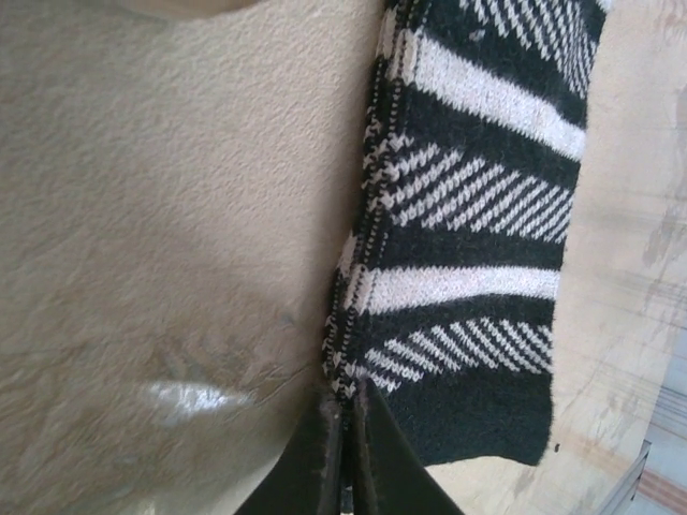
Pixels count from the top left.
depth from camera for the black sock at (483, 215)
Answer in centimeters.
9.8 centimeters

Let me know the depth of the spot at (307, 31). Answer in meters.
0.070 meters

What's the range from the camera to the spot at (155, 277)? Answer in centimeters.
6.4 centimeters

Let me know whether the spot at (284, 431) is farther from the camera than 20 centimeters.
no

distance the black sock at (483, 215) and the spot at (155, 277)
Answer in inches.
2.8 inches

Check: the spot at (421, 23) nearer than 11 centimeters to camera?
yes

